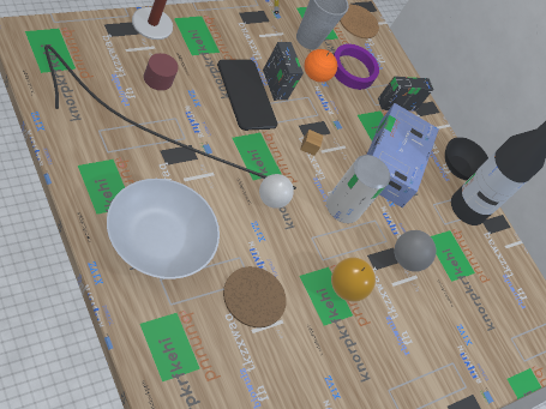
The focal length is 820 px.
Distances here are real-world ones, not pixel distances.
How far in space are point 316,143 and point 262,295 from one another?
1.036ft

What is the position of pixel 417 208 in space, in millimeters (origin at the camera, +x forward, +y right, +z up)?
(1496, 263, -7)

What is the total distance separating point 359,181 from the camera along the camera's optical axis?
1.325 m

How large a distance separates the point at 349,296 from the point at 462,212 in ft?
1.100

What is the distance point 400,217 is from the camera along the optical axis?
4.823ft

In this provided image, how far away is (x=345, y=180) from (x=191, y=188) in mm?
254

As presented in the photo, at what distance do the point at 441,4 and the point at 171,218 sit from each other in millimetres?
896

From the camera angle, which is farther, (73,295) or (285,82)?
(73,295)

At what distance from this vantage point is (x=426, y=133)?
4.994 ft

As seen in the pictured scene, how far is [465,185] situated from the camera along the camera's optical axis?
1.498 meters

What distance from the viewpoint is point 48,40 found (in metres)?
1.398

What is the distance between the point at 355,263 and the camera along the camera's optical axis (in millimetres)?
1302

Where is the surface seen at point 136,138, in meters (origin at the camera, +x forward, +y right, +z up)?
(1.357, -0.224, 0.108)

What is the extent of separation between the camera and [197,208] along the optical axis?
4.277 ft

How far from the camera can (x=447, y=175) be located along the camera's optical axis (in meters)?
1.567
